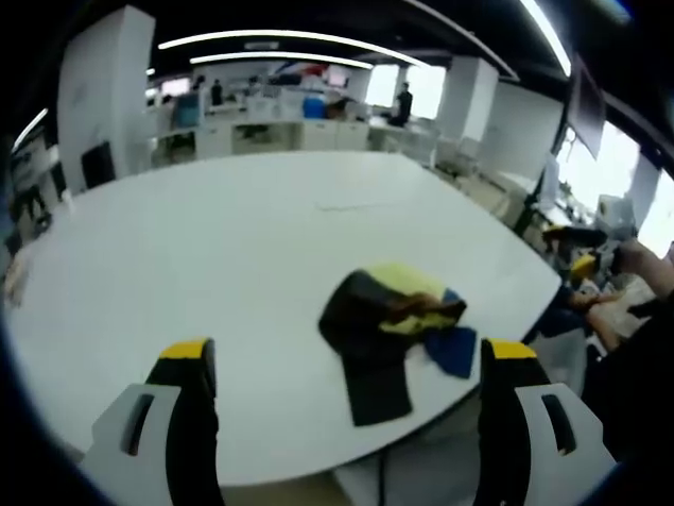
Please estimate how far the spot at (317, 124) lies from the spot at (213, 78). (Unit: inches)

199

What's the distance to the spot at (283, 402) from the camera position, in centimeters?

25

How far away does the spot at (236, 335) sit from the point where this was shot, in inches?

13

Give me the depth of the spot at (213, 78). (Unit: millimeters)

4098

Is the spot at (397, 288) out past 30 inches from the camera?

no

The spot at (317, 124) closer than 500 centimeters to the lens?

yes

